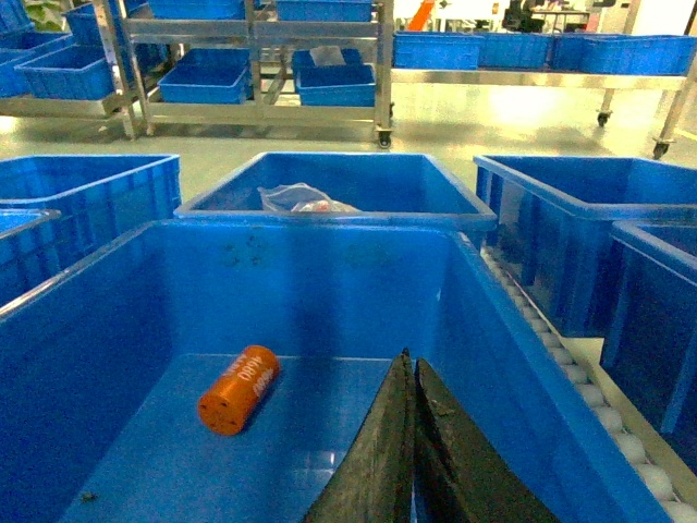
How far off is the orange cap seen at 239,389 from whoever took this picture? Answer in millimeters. 396 mm
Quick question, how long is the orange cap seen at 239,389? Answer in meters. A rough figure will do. 0.09 m
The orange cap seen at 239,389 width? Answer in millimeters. 43 mm
